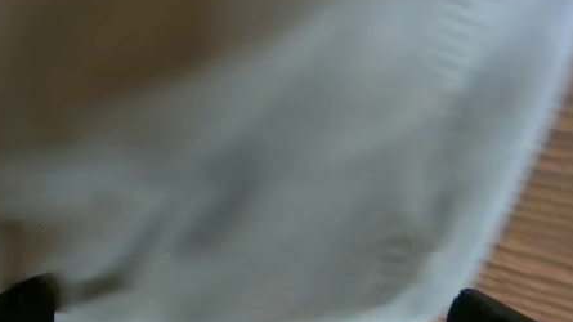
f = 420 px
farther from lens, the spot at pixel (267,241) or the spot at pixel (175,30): spot at pixel (267,241)
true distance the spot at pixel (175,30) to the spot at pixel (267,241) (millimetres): 84
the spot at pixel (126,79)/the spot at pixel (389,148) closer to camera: spot at pixel (126,79)
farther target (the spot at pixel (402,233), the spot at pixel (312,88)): spot at pixel (402,233)
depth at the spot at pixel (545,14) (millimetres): 130
